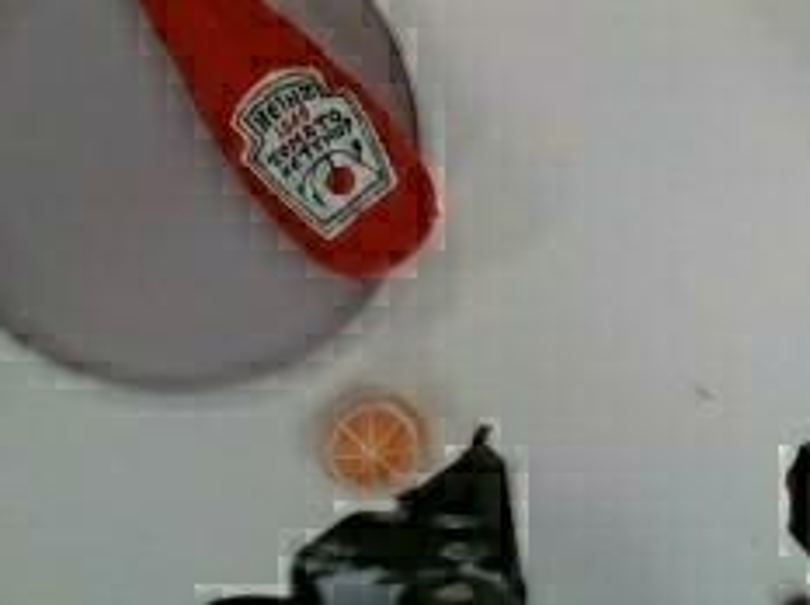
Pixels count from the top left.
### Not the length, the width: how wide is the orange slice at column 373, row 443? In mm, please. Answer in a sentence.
The breadth of the orange slice at column 373, row 443 is about 58 mm.

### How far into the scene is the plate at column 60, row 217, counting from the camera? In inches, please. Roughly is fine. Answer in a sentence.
In this image, the depth of the plate at column 60, row 217 is roughly 20 in.

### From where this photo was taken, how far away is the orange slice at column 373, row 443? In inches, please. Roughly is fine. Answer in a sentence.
The orange slice at column 373, row 443 lies at roughly 21 in from the camera.

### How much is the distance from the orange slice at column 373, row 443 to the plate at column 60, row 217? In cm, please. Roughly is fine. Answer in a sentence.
Taking depth into account, the orange slice at column 373, row 443 and the plate at column 60, row 217 are 19 cm apart.

